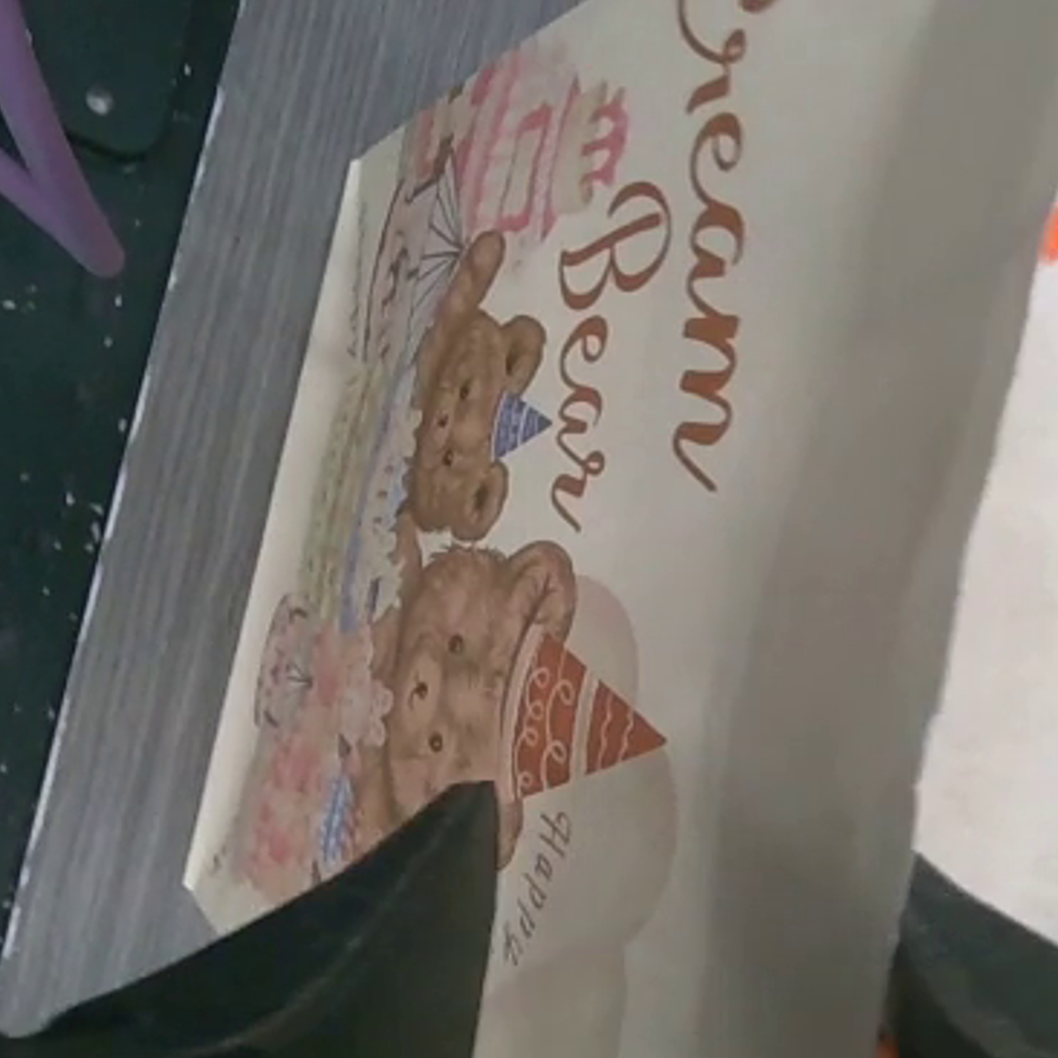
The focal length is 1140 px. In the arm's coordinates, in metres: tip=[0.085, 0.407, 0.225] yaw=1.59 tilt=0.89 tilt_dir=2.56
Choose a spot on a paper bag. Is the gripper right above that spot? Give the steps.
Paper bag: at (657, 368)
Where the gripper would land: (651, 823)
Offset right in the picture ≈ 0.016 m
Offset up in the picture ≈ 0.061 m
Picture right, in the arm's axes = (cos(yaw), sin(yaw)) = (cos(1.59), sin(1.59)) = (-0.019, 1.000)
Picture up, in the arm's axes = (-sin(yaw), cos(yaw)) = (-1.000, -0.019)
Move = offset right × picture right + offset up × picture up = 0.016 × (-0.019, 1.000) + 0.061 × (-1.000, -0.019) = (-0.061, 0.015) m
Target = tip + move = (0.085, 0.407) + (-0.061, 0.015) = (0.024, 0.422) m
Distance to move = √((-0.061)² + 0.015²) = 0.063 m
Lined up (within 0.02 m)? 0.063 ≥ 0.02, so no
